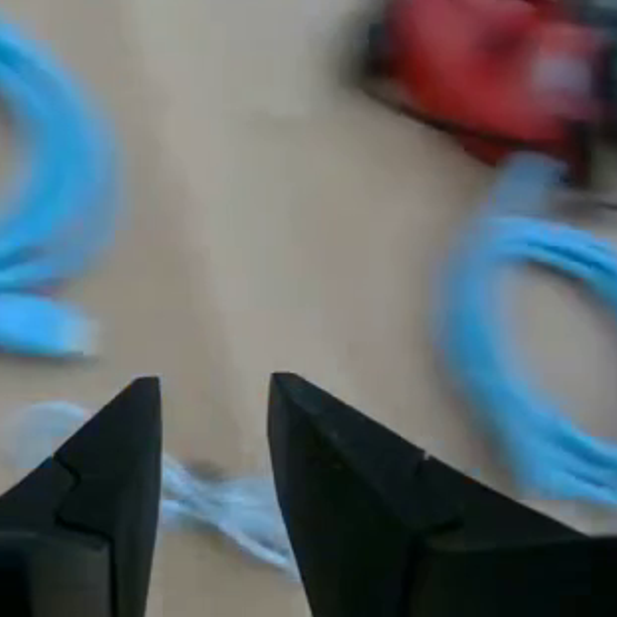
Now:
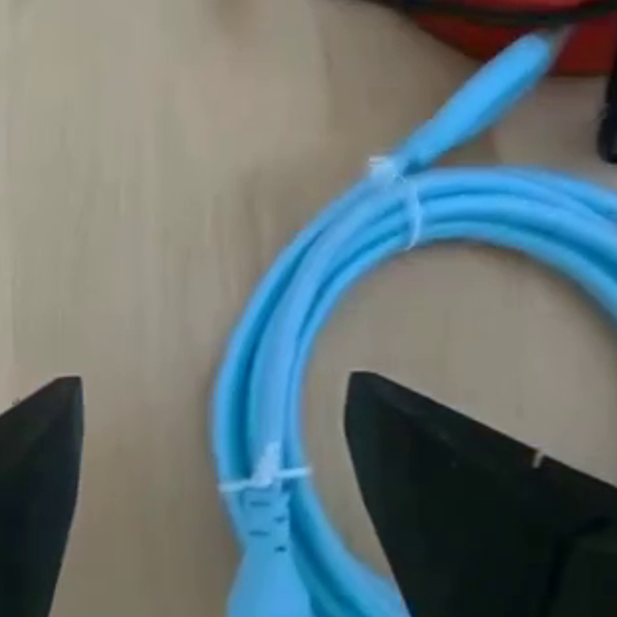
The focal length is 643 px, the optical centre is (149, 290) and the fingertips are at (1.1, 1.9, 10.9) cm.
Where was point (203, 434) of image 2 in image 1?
[439, 367]
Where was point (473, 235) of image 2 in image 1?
[542, 256]
